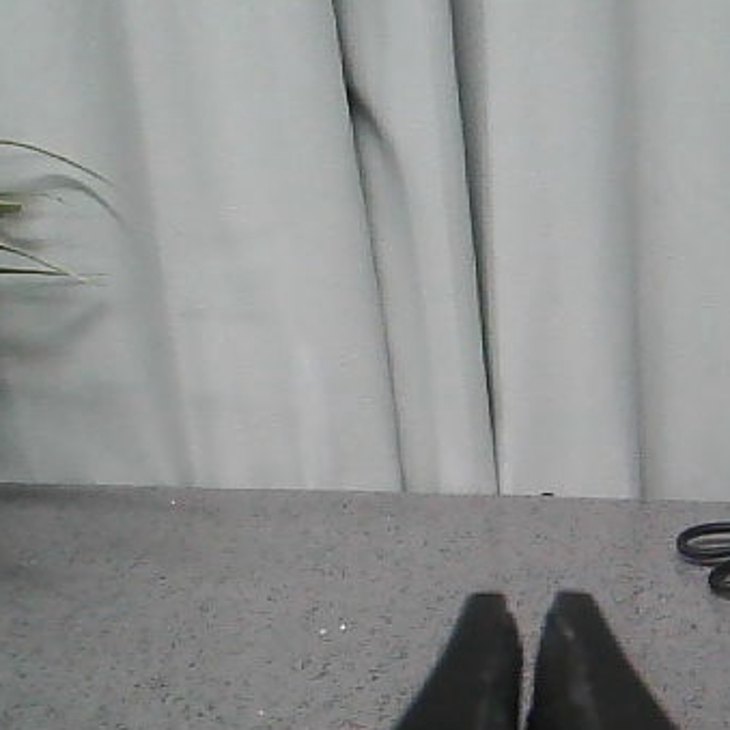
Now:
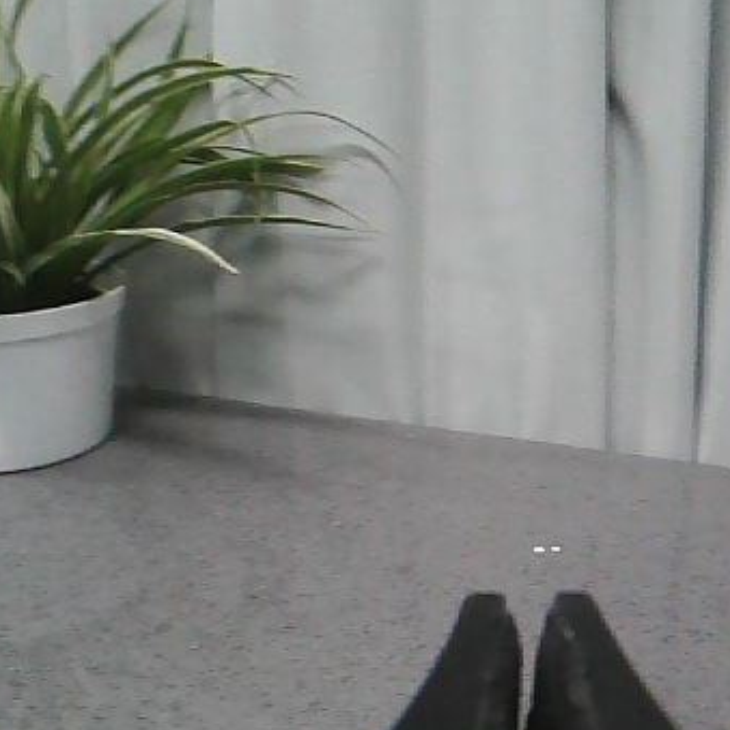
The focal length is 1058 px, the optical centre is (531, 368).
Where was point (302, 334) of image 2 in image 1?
[31, 398]
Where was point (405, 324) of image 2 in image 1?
[154, 374]
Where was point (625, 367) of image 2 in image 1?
[411, 398]
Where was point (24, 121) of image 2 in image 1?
out of view
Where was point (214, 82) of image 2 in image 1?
out of view
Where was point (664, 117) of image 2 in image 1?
[417, 120]
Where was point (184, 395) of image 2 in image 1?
out of view
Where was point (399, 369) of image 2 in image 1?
[153, 426]
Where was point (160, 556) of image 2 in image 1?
out of view
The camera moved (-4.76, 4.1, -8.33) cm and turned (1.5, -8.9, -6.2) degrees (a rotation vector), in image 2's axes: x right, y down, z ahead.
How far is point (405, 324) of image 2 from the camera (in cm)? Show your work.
Match in image 1: (154, 374)
Lens distortion: small
With the camera's turn undone = (154, 374) rotated by (-1.5, 8.9, 6.2) degrees = (331, 370)
Disparity in x = 331 - 405 = -74 px
Pixels from centre = 331 - 531 = -200 px
Depth = (focal length * move right - pixels from centre * move ahead) / disparity = (1058 * (-4.76) - (-200) * (-8.33)) / (-74) = (-5036.08 - 1666) / (-74) = -6702.08 / (-74) = 90.6 cm
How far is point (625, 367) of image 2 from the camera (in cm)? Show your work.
Match in image 1: (411, 398)
Lens distortion: small
With the camera's turn undone = (411, 398) rotated by (-1.5, 8.9, 6.2) degrees = (572, 421)
Disparity in y = 421 - 367 = 54 px
Pixels from centre = 421 - 368 = 53 px
Depth = (focal length * move down - pixels from centre * move ahead) / disparity = (1058 * 4.1 - 53 * (-8.33)) / 54 = (4337.8 - (-441.49)) / 54 = 4779.29 / 54 = 88.5 cm
